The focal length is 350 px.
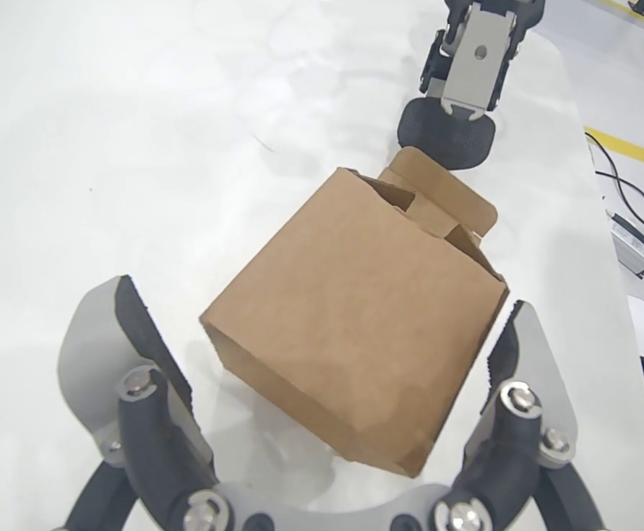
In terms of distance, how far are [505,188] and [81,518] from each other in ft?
1.052

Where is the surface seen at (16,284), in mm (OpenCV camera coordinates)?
(-155, 9, 174)

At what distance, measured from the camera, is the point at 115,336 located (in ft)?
0.263

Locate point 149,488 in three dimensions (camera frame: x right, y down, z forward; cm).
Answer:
(-3.1, 4.0, 5.9)

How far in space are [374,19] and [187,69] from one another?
0.209 metres

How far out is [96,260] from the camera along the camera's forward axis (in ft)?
0.618

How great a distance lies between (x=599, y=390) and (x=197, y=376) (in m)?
0.252

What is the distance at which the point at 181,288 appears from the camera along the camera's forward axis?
190 mm

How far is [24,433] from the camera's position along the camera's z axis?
0.145 metres

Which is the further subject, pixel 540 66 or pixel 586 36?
pixel 586 36

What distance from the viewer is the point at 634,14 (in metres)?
2.225

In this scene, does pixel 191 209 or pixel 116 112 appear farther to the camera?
pixel 116 112

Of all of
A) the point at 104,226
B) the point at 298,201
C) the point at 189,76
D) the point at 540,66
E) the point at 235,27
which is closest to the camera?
the point at 104,226

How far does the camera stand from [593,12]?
2.065 m

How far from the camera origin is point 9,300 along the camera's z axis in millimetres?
170

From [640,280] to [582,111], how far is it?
84.2 cm

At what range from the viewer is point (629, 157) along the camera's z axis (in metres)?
1.356

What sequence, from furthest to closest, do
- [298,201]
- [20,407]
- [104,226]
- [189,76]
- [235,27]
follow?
[235,27], [189,76], [298,201], [104,226], [20,407]

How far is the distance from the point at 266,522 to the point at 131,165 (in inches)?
8.81

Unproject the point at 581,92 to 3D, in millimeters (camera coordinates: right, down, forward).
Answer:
(1202, -809, 1544)

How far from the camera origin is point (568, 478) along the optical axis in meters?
0.071

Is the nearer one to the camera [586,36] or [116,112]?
[116,112]

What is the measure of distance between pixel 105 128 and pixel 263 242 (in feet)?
0.427
